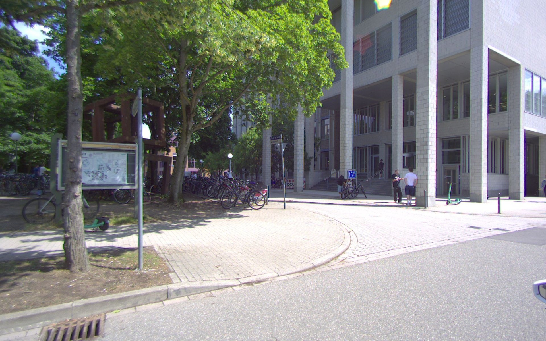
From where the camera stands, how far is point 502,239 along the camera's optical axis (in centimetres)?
694

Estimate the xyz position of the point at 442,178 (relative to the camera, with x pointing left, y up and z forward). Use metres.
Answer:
(-14.33, -0.48, 24.02)

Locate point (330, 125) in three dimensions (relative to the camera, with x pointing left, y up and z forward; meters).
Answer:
(-7.19, 5.87, 36.04)

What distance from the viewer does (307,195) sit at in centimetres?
1796

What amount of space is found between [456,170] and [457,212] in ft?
44.9

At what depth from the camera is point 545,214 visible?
11.5 m

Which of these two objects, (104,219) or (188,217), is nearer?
(104,219)

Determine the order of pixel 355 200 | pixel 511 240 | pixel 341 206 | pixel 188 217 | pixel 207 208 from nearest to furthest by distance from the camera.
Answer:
pixel 511 240, pixel 188 217, pixel 207 208, pixel 341 206, pixel 355 200

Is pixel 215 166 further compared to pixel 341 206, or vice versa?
pixel 215 166

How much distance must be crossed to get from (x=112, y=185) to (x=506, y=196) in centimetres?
2356

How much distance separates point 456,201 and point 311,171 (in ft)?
54.5

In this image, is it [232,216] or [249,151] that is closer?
[232,216]

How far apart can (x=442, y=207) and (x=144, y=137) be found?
46.7 ft

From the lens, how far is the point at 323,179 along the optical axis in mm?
30726

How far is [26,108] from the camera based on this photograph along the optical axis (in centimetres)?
3115

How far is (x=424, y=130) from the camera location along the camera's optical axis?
45.1 feet

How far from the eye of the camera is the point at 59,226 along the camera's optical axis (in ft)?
23.2

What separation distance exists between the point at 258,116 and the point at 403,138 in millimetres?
18569

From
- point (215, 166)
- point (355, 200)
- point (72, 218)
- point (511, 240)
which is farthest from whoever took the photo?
point (215, 166)

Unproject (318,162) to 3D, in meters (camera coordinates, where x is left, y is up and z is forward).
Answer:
(-5.97, 1.38, 38.36)

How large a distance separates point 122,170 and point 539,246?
1046 cm

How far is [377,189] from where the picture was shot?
22902 mm

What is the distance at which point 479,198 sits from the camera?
16511 millimetres
